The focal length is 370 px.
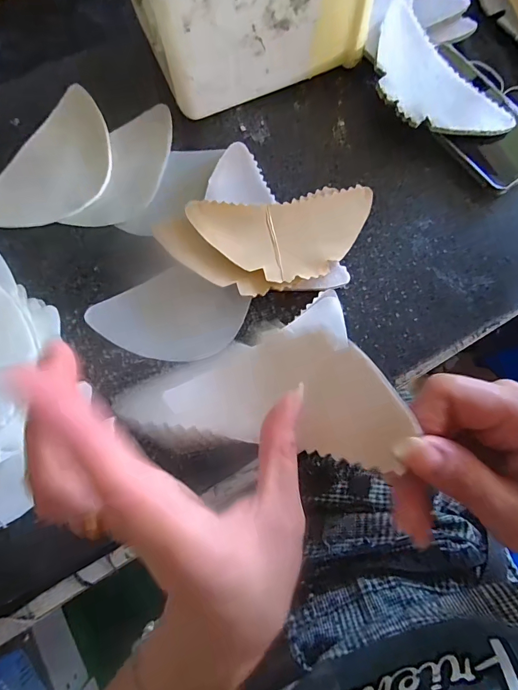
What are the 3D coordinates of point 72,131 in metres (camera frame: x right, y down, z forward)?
(-0.161, -0.185, 0.329)

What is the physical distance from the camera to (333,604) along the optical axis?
0.302 m

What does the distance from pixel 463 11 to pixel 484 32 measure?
48mm

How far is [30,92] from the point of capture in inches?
14.13

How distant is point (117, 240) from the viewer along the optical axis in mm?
310

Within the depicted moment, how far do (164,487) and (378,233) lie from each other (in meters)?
0.270

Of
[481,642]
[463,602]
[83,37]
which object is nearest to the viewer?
[481,642]

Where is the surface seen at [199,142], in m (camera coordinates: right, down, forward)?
(-0.052, -0.178, 0.331)

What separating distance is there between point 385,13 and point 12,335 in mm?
399

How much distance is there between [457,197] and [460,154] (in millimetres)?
38

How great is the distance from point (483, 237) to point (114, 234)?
307 millimetres

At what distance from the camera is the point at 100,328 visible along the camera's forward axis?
296 millimetres

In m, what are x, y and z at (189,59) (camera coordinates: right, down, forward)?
(-0.050, -0.208, 0.273)

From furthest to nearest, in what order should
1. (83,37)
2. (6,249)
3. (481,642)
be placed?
(83,37), (6,249), (481,642)

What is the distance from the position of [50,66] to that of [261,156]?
0.237 m

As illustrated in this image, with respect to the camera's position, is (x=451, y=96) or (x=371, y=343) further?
(x=451, y=96)

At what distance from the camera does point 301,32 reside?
0.284 m

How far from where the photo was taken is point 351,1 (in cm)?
28.0

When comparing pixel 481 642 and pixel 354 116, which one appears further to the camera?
pixel 354 116

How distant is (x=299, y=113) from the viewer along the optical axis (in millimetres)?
339

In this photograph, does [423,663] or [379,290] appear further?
[379,290]

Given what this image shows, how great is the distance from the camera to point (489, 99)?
0.318 metres

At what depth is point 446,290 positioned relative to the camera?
299mm
